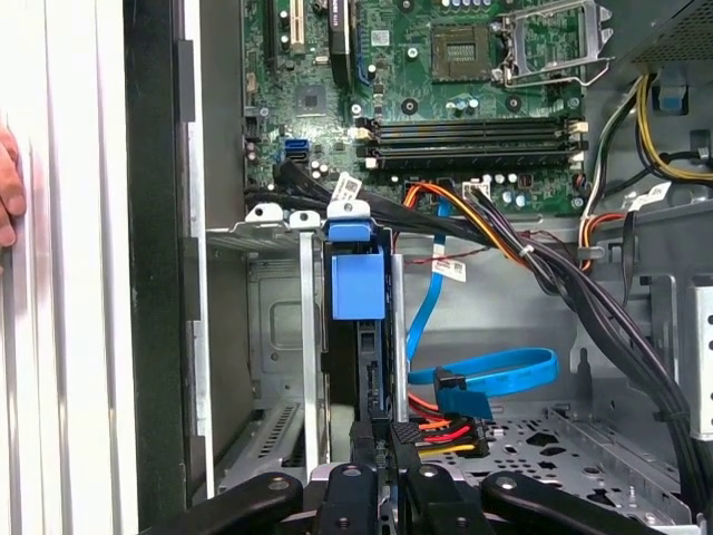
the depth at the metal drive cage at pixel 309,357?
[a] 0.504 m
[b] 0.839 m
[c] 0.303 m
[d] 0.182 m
d
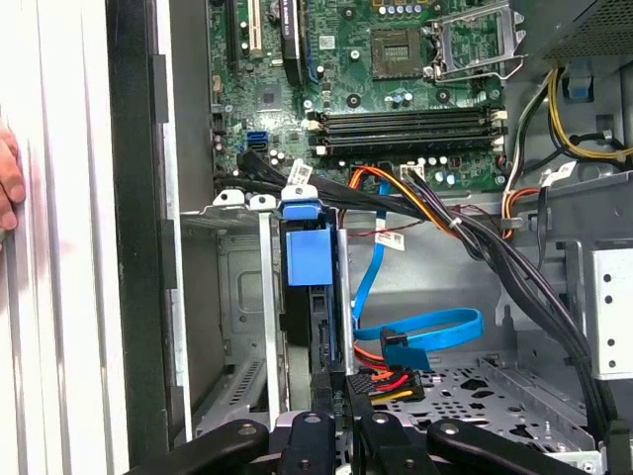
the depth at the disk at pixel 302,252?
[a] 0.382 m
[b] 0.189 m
b
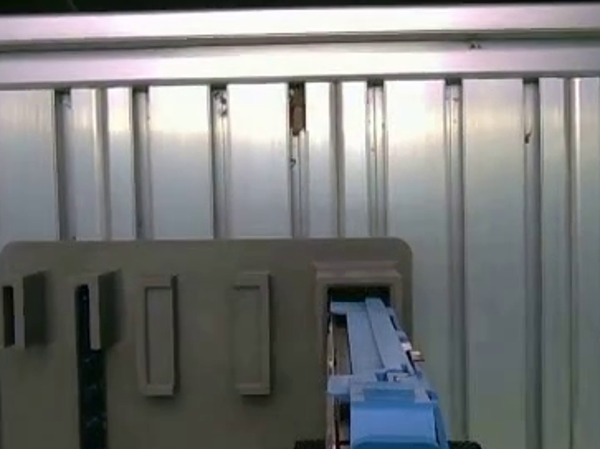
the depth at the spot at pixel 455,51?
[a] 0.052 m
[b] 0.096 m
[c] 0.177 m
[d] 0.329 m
d
